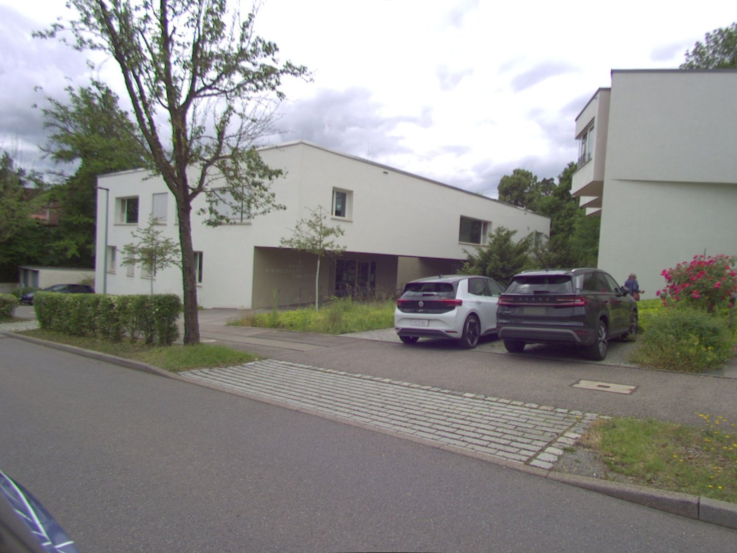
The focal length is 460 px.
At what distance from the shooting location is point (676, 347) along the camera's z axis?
7.30 meters

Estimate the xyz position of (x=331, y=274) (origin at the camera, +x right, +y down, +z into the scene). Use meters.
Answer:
(-2.12, -0.10, 26.93)

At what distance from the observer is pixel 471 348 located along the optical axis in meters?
9.41

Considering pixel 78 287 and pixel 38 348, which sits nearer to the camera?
pixel 38 348

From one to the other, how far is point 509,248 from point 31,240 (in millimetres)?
39410

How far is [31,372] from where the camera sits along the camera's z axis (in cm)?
836

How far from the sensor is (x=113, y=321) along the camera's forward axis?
37.0 ft

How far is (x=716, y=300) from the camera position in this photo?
911 centimetres

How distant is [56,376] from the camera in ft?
26.2

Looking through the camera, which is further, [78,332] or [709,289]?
[78,332]

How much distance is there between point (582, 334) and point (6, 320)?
2046 centimetres

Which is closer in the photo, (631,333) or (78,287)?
(631,333)

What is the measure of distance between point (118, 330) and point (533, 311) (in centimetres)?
933

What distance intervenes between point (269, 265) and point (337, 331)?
11.5 meters

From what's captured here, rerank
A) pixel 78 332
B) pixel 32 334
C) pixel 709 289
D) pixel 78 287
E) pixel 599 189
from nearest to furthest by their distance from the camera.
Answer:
1. pixel 709 289
2. pixel 78 332
3. pixel 32 334
4. pixel 599 189
5. pixel 78 287

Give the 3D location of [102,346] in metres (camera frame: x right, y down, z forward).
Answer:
(-6.25, 1.61, 11.16)

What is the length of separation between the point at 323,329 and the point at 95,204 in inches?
1498

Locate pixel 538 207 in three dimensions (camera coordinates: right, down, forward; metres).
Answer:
(19.02, -7.47, 50.20)

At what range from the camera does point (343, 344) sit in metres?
11.1

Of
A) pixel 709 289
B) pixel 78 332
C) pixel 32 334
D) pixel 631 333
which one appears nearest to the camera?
pixel 709 289

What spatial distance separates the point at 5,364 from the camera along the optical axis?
921 centimetres

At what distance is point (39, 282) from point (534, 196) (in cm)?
5335

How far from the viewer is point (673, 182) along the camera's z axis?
1686cm
